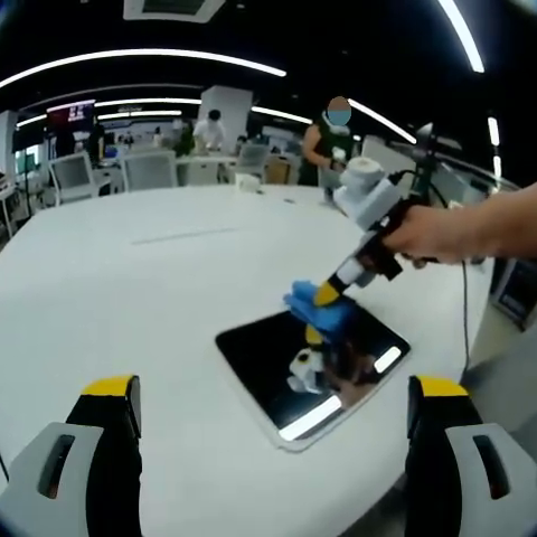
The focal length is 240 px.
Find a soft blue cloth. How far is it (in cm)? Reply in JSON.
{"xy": [330, 318], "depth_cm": 30.1}
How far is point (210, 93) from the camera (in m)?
4.266
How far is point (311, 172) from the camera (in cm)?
160.3
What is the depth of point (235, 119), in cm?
477.1
